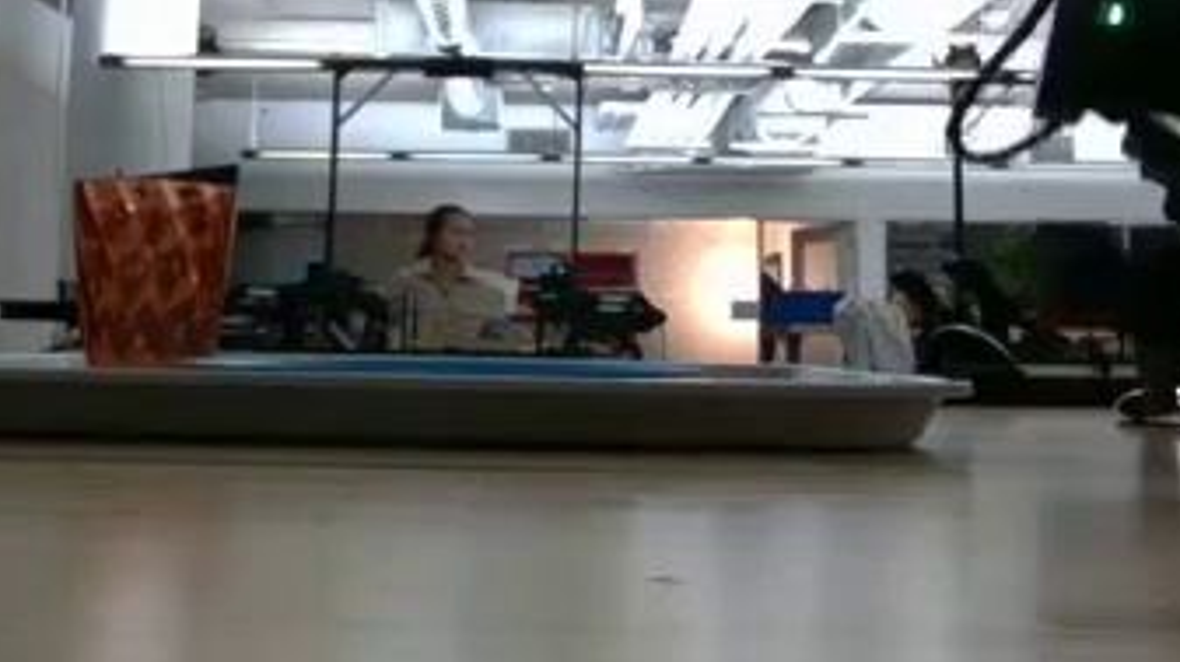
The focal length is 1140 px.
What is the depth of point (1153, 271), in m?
0.490
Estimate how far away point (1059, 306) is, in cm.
47.5
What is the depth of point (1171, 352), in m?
0.488
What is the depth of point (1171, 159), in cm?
50.5
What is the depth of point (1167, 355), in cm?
49.1
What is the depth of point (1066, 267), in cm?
47.7
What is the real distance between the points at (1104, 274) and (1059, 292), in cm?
1.9
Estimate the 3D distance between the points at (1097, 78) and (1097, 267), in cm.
8.4
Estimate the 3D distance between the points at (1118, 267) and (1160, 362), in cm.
5.8
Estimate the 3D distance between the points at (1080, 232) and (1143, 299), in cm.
3.9
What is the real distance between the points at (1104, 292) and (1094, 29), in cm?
11.1
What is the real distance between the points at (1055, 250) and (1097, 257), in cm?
1.6
